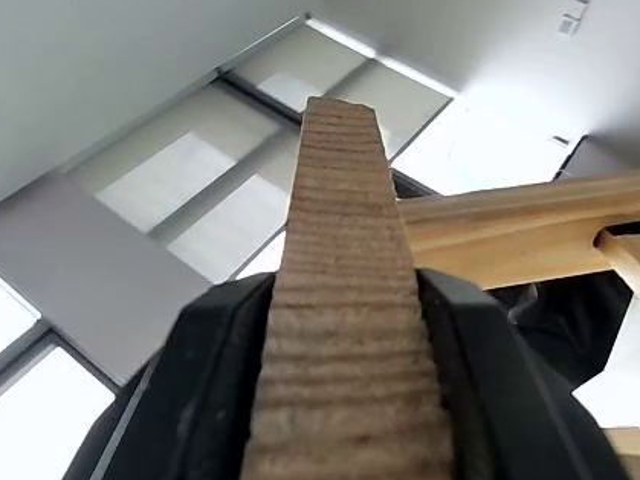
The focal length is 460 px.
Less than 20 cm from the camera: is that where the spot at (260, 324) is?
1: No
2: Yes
2: Yes
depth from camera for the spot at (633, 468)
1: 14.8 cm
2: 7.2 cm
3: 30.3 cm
2: 7.2 cm
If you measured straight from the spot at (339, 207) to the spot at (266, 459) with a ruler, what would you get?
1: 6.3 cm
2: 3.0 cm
1: 6.3 cm
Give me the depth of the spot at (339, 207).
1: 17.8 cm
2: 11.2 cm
2: 11.2 cm
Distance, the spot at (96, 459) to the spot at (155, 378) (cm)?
1.1 cm
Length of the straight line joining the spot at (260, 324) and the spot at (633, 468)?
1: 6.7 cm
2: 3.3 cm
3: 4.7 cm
1: 6.7 cm
